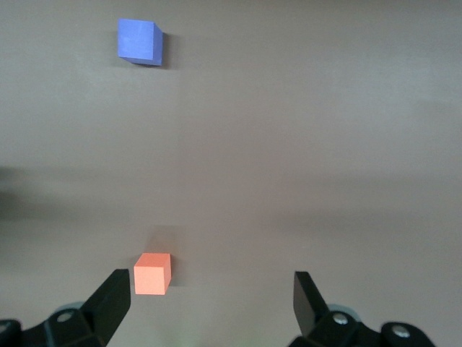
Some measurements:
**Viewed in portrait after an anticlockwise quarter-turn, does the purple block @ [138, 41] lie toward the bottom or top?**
bottom

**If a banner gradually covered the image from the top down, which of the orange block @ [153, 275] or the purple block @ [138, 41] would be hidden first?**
the purple block

